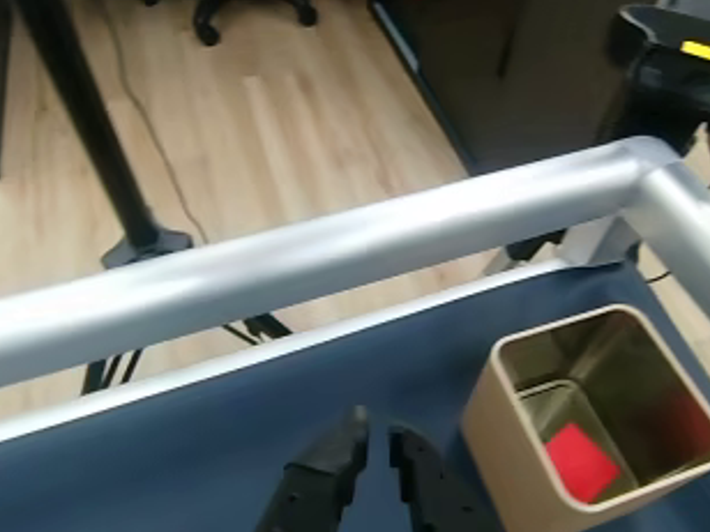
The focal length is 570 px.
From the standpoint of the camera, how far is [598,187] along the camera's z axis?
0.969 ft

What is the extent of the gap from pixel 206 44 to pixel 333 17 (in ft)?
1.497

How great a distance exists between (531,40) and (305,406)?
0.940 m

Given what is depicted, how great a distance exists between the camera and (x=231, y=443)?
0.310 meters

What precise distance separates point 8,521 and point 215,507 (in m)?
0.107

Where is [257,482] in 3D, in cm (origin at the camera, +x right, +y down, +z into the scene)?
(-5.3, 11.7, 29.9)

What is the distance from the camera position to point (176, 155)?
5.080 feet

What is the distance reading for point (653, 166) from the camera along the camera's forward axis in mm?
296

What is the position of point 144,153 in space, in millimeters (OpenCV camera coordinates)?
(-573, -302, 1551)

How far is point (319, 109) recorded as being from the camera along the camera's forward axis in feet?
5.508

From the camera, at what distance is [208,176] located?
149.9cm

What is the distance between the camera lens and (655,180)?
0.955 ft

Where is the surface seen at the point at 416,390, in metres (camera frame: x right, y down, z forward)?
(0.035, 0.073, 0.327)

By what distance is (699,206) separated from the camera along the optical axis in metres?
0.277

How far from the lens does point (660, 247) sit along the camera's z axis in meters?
0.291
